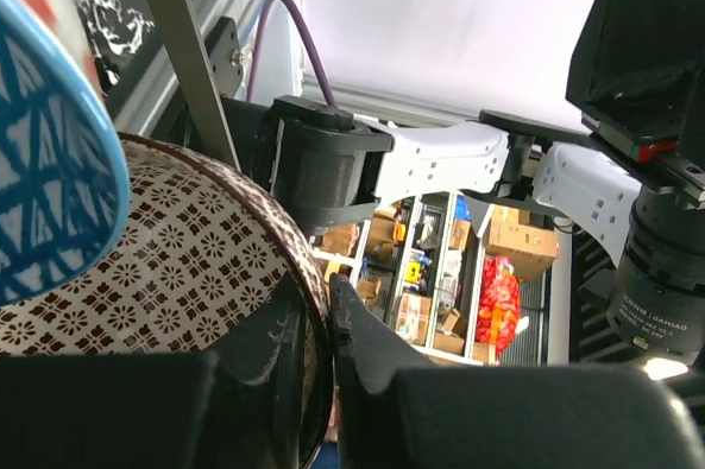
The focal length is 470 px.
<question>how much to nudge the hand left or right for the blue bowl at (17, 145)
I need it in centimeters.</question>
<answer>Left by 4.3 cm</answer>
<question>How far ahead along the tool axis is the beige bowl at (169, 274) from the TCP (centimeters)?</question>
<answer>0.5 cm</answer>
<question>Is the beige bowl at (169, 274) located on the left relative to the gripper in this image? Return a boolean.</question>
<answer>True</answer>
